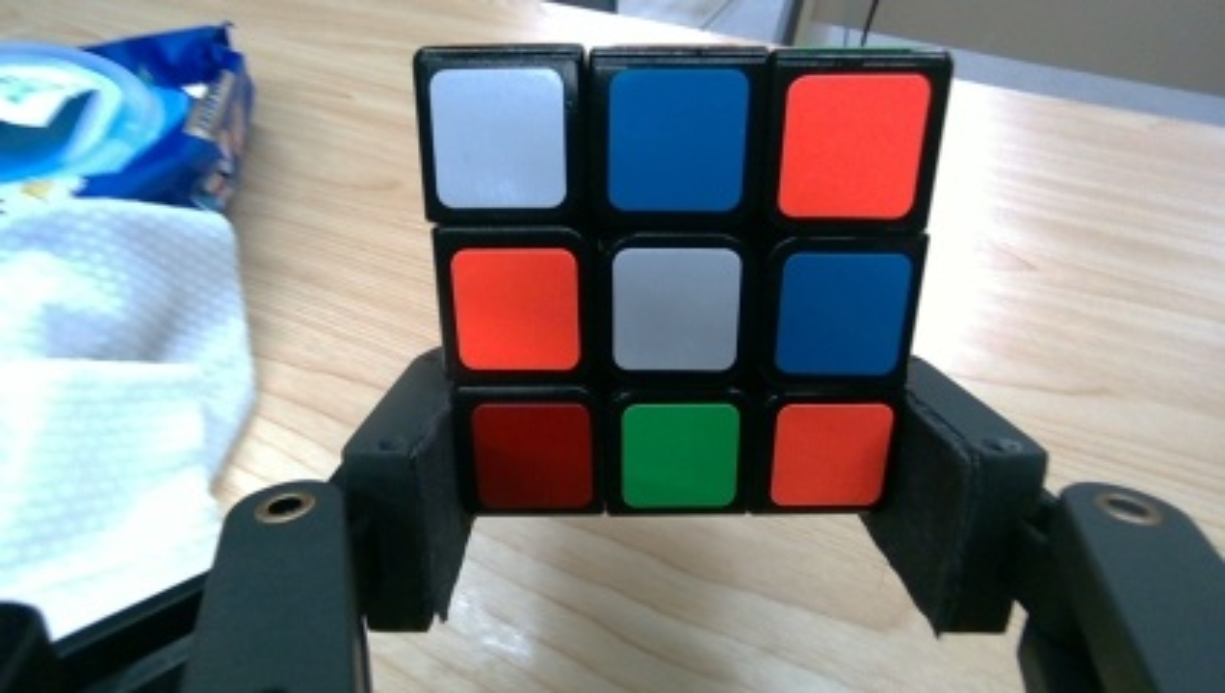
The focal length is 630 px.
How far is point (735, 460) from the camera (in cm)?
8.1
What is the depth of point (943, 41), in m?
1.276
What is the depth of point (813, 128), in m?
0.068
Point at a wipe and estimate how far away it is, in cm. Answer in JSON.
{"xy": [99, 405], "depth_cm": 15.2}
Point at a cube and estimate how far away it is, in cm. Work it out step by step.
Location: (680, 261)
Opposite edges: (613, 310), (738, 310)
Size in pixels = 738 - 613 = 125 px
Physical size ≈ 1.5 cm
Depth = focal length * physical size / size in pixels = 630 * 1.5 / 125 = 7.6 cm
